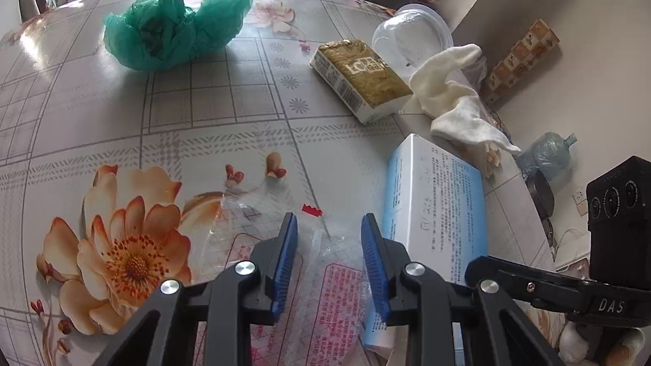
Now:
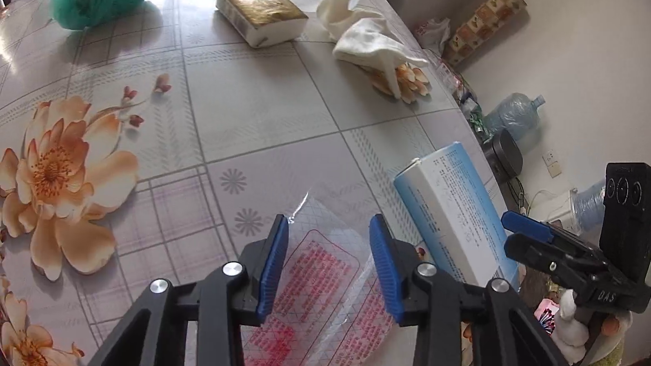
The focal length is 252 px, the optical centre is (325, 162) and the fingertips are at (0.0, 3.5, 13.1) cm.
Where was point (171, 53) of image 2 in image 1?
[275, 123]
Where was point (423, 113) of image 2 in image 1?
[498, 186]
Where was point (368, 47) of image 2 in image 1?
[475, 136]
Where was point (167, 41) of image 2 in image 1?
[266, 106]
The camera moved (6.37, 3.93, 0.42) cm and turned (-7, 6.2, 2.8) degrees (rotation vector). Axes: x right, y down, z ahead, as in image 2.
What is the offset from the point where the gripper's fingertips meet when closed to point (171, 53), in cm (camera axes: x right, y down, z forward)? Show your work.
Same point in image 1: (275, 123)
Lens distortion: too large to triangulate
Depth ≈ 14.9 cm
Right of the camera ≈ -11.5 cm
Down from the camera ≈ -8.2 cm
From the fingertips = (right, down, depth) - fingertips = (-11.5, -8.2, 14.9) - (0.0, 3.5, 13.1) = (-11.5, -11.7, 1.8) cm
Between the fingers? no
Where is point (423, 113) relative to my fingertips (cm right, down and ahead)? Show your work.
Same point in image 1: (498, 186)
Lens distortion: too large to triangulate
Depth ≈ 24.7 cm
Right of the camera ≈ 10.3 cm
Down from the camera ≈ -5.2 cm
From the fingertips = (right, down, depth) - fingertips = (10.3, -5.2, 24.7) - (0.0, 3.5, 13.1) = (10.3, -8.7, 11.6) cm
Between the fingers? no
